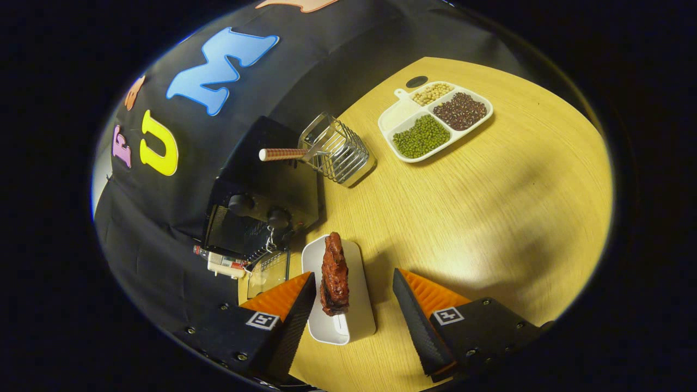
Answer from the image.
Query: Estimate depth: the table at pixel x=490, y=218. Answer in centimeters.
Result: 11.9cm
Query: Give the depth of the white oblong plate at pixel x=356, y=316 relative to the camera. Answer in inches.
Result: 5.5in
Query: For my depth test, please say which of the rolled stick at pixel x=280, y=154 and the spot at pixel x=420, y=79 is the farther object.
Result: the spot at pixel x=420, y=79
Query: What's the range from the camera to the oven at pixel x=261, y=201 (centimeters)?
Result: 22.8cm
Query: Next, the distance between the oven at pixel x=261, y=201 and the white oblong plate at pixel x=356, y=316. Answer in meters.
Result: 0.206m
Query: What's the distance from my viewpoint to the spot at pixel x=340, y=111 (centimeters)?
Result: 42.5cm
